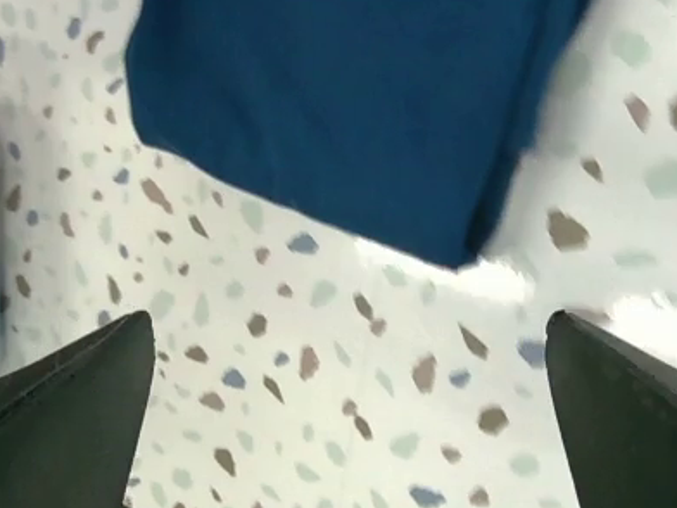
What's the depth of the surface at (215, 185) in this frame? (in metres)
about 0.396 m
which one closer to camera, the surface at (183, 361) or the surface at (380, 391)?
the surface at (380, 391)
Tell me how far into the scene the surface at (244, 197) sits, measured from the camera. (in metres)
about 0.386 m
So how far away from us is the surface at (537, 315) in this picture? (in metres)
about 0.301 m
